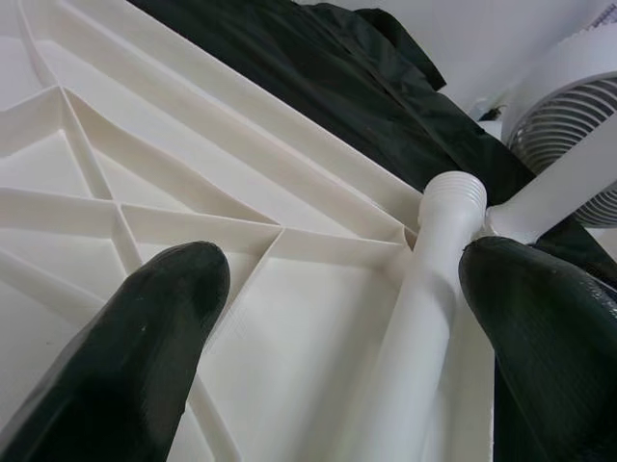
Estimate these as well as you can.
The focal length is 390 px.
I'd like the distance from the camera to pixel (521,84).
(1) 32.8 centimetres
(2) 55.3 centimetres

2

How long would a straight line from pixel (343,32) to pixel (543,267) be?
(1) 32.8 centimetres
(2) 10.6 centimetres
(3) 18.6 centimetres
(4) 57.9 centimetres

4

From the camera's point of view, is pixel (184,278) more than 4 centimetres away?
(1) Yes
(2) No

1

Distance of pixel (343,32) from the lens?
(1) 57.0 centimetres
(2) 103.9 centimetres

1

